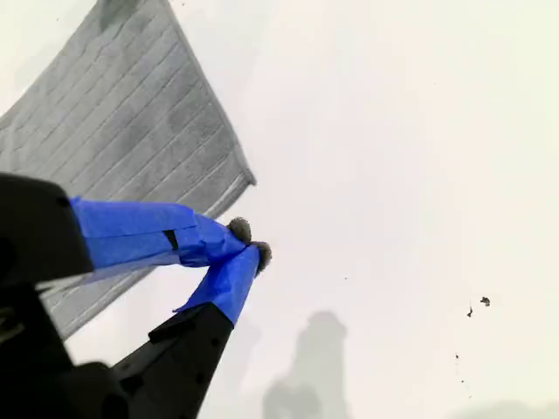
**Compare the depth of the spot at column 120, row 161 and the spot at column 127, row 19. Which is farther?
(a) the spot at column 120, row 161
(b) the spot at column 127, row 19**
(b) the spot at column 127, row 19

**How far is the spot at column 97, row 310 from me, looking through this camera?
(a) 32.2 centimeters
(b) 47.1 centimeters
(c) 68.9 centimeters**
(a) 32.2 centimeters

**Compute the depth of the spot at column 81, row 339 in camera coordinates.
(a) 32.6 centimeters
(b) 21.5 centimeters**
(a) 32.6 centimeters

**Distance from camera to the spot at column 330, row 285: does it exceed 30 centimeters?
(a) Yes
(b) No**
(b) No

**What's the range from the camera to the spot at column 66, row 47?
(a) 23.8 centimeters
(b) 50.9 centimeters
(c) 108.6 centimeters
(d) 11.1 centimeters**
(b) 50.9 centimeters

